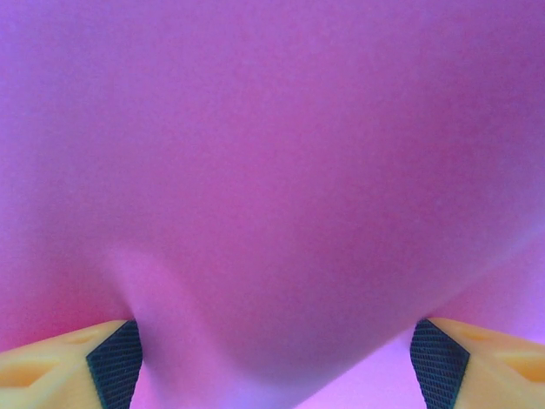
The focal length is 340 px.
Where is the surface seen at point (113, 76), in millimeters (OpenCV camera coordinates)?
(-29, -23, 62)

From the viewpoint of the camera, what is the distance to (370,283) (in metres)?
0.082

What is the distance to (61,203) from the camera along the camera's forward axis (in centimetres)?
7.3

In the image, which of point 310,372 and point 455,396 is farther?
point 310,372

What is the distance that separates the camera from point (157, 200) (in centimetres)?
7.3

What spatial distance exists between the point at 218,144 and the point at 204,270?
31 mm

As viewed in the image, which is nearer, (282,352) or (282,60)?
(282,60)

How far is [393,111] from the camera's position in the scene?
64mm

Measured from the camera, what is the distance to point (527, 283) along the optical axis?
0.082 meters

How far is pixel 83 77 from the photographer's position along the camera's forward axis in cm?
6.2

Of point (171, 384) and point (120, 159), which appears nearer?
point (120, 159)

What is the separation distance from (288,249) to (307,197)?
1.4cm

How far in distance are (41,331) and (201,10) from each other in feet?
0.293

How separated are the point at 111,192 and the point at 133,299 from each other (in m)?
0.029

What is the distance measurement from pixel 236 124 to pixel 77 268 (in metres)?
0.052

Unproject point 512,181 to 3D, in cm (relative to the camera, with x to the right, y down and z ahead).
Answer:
(5.0, -0.5, 7.0)

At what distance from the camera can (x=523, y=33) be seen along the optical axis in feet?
0.191

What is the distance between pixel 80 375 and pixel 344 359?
6.5cm

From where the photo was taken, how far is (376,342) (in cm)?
9.1

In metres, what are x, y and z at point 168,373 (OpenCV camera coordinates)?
(-0.030, 0.049, 0.097)

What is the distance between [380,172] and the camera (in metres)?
0.070
